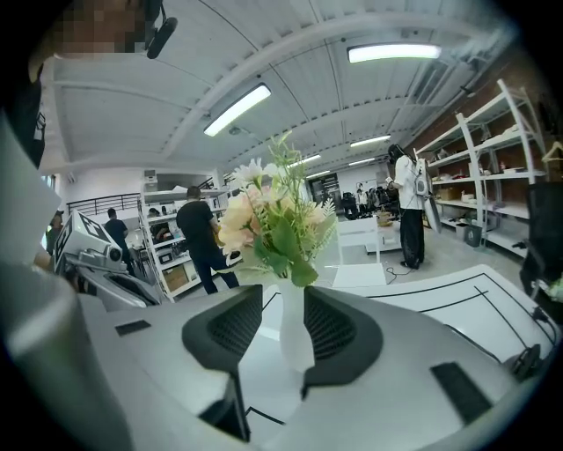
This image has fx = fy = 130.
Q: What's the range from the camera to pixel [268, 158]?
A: 400.3 cm
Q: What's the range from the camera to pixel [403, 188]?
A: 118.1 cm
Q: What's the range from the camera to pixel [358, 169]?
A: 459.5 cm
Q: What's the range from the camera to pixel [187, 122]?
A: 151.3 cm
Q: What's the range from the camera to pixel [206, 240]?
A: 134.5 cm
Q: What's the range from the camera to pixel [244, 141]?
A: 281.8 cm
